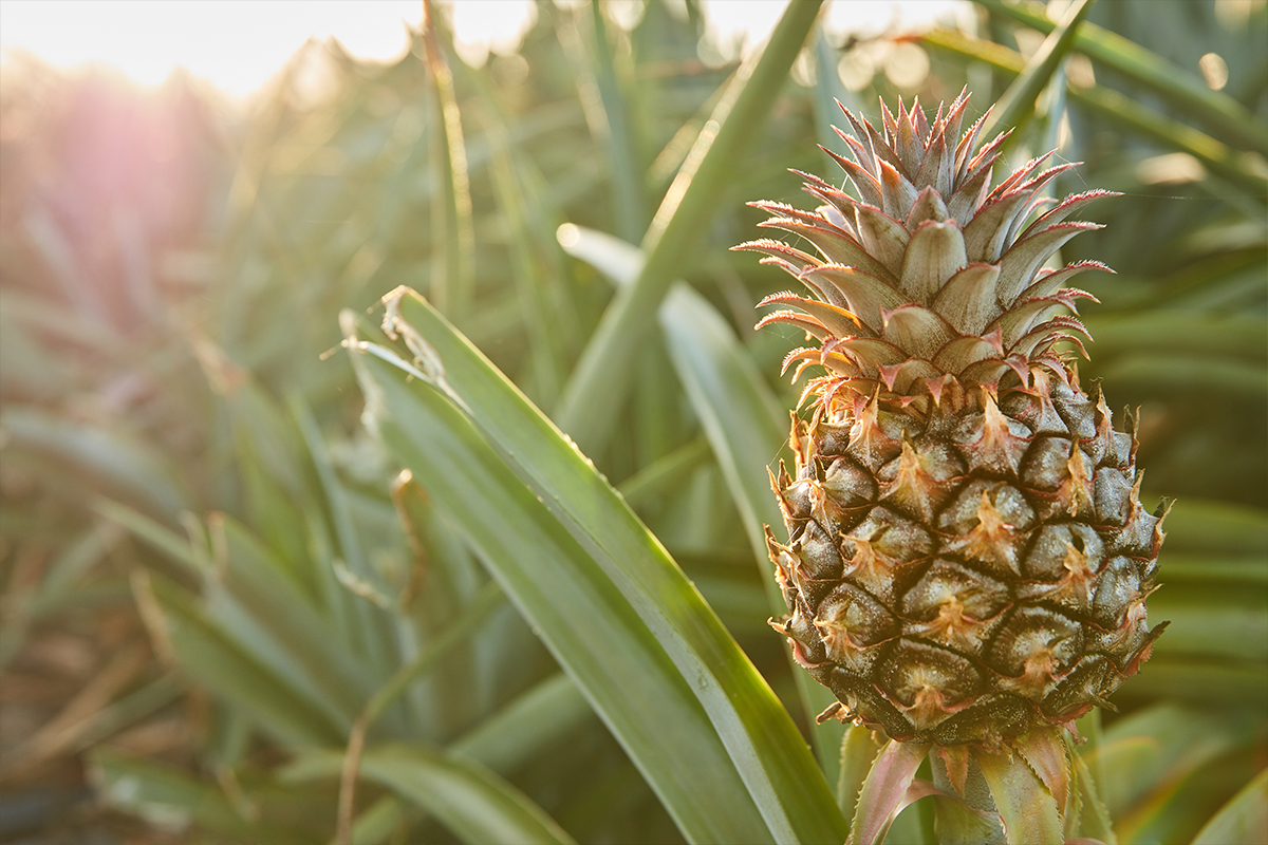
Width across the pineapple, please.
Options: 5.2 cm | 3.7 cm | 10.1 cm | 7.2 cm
10.1 cm
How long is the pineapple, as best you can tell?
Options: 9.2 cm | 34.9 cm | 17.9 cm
17.9 cm
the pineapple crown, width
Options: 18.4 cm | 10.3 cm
10.3 cm
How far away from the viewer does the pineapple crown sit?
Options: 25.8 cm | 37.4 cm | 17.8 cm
25.8 cm
